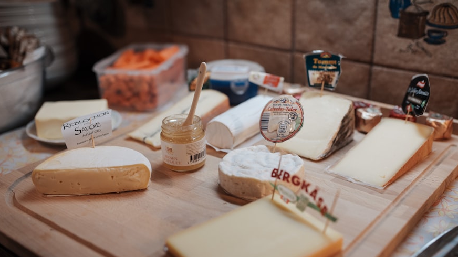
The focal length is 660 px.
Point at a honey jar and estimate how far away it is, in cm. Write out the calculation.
Location: (183, 143)
Edges: (177, 114), (188, 171)
Size in pixels = sqrt((188 - 177)^2 + (171 - 114)^2) = 58 px
Actual size: about 7.0 cm
Distance from the camera = focal length * actual size / size in pixels = 660 * 7.0 / 58 = 79.7 cm
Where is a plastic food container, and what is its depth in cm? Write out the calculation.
Location: (141, 80)
Edges: (99, 89), (185, 70)
Size in pixels = sqrt((185 - 99)^2 + (89 - 70)^2) = 88 px
Actual size: about 13.6 cm
Distance from the camera = focal length * actual size / size in pixels = 660 * 13.6 / 88 = 102.0 cm
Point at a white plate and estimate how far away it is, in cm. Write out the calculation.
Location: (61, 141)
Edges: (28, 136), (121, 120)
Size in pixels = sqrt((121 - 28)^2 + (136 - 120)^2) = 94 px
Actual size: about 13.2 cm
Distance from the camera = focal length * actual size / size in pixels = 660 * 13.2 / 94 = 92.7 cm
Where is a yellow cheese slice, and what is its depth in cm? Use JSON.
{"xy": [254, 249], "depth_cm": 63.9}
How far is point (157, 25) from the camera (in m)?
1.209
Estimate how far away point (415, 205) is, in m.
0.733
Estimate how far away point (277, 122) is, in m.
0.803
